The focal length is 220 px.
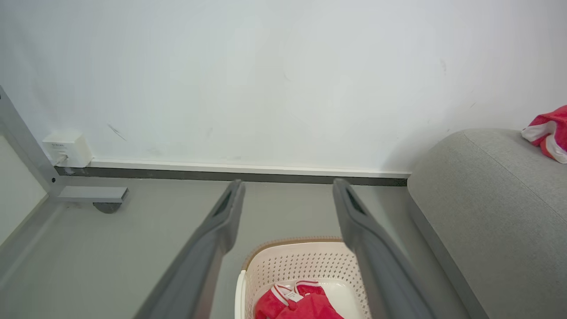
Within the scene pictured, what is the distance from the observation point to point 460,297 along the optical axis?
0.53 meters

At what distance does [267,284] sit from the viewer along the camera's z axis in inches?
19.42

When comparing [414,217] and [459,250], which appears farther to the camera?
[414,217]

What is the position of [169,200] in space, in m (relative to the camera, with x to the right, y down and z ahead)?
(-0.359, 0.100, 0.672)

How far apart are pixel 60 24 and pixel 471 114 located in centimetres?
112.5

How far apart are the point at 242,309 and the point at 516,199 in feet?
1.77

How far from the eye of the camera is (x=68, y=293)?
1.464ft

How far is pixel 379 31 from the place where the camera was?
1.663ft

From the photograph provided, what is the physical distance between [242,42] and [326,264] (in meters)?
0.55

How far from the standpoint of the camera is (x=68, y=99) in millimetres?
546

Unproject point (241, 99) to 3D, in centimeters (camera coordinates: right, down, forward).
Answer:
(-11.5, -18.9, 58.8)

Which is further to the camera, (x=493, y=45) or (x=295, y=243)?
(x=493, y=45)

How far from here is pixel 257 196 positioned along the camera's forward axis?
2.392 ft

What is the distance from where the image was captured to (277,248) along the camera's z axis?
1.448 feet

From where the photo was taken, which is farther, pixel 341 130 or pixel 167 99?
pixel 341 130

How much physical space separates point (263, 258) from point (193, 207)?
333mm

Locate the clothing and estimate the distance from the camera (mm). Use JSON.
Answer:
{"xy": [296, 305], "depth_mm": 421}

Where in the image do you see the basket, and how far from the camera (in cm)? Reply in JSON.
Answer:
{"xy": [305, 261], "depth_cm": 48.8}

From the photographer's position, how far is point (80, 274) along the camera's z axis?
0.48 meters
